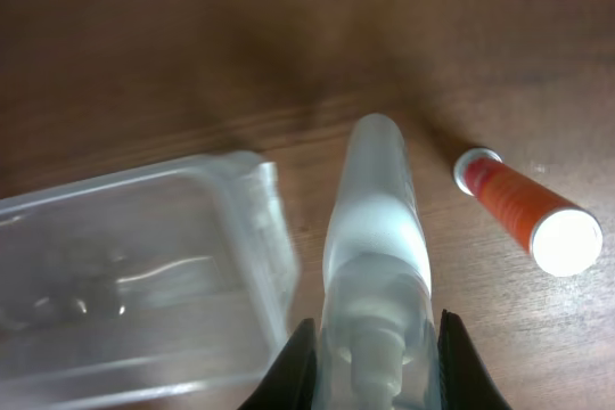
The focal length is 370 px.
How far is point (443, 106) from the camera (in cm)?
25.9
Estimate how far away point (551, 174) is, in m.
0.269
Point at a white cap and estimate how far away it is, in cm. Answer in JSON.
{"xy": [567, 232], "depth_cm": 13.9}
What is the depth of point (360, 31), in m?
0.248
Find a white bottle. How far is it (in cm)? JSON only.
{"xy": [395, 341], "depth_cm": 7.9}
